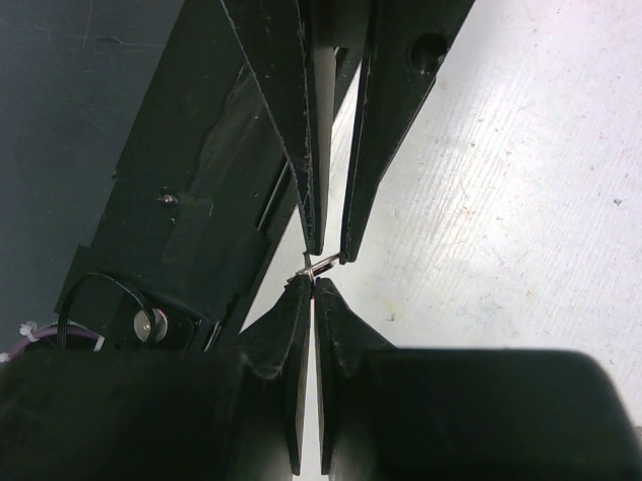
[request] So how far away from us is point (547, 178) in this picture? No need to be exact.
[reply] Close to 30 centimeters.
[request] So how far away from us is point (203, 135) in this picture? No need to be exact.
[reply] Close to 33 centimeters.
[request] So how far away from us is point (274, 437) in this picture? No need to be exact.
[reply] Close to 6 centimeters.
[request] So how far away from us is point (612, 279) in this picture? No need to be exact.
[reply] Close to 30 centimeters.
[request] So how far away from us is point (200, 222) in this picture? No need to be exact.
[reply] Close to 33 centimeters.
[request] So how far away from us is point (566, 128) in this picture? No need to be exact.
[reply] Close to 30 centimeters.
